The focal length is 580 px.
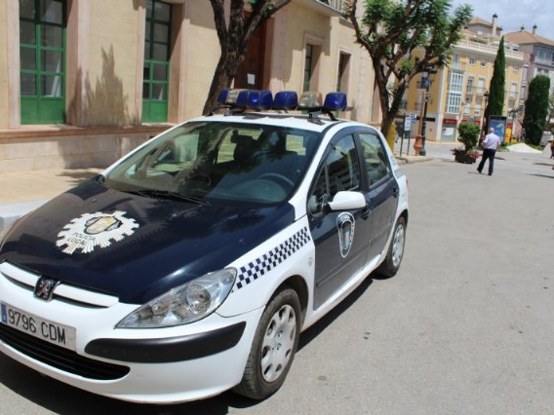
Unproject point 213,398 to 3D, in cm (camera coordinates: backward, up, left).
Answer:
(-335, -111, 37)

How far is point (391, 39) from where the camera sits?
66.8ft

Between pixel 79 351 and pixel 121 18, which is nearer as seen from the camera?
pixel 79 351

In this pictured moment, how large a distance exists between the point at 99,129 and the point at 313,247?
9463mm

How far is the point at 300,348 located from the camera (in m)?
4.20

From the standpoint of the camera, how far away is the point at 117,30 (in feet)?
40.4

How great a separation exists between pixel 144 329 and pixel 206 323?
296 mm

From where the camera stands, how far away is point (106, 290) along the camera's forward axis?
2805 millimetres

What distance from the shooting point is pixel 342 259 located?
4.25 metres

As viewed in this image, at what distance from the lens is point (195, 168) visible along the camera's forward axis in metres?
4.26

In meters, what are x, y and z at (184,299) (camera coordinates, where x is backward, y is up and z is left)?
(-2.84, -0.46, 0.46)

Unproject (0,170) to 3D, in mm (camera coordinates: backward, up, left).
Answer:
(-10093, 642, 4856)

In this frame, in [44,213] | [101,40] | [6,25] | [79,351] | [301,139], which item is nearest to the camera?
[79,351]

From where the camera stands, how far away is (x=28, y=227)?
343 cm

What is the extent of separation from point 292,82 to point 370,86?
8.23 m

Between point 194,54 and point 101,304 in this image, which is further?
point 194,54

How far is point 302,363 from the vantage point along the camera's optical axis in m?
3.95

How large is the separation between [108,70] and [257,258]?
34.0 ft

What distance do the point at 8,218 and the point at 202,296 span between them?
10.7ft

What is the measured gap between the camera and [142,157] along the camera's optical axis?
4518 millimetres

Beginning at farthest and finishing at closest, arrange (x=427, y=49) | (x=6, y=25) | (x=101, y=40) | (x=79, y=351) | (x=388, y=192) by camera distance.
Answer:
(x=427, y=49) > (x=101, y=40) > (x=6, y=25) > (x=388, y=192) > (x=79, y=351)

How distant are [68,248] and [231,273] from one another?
89 centimetres
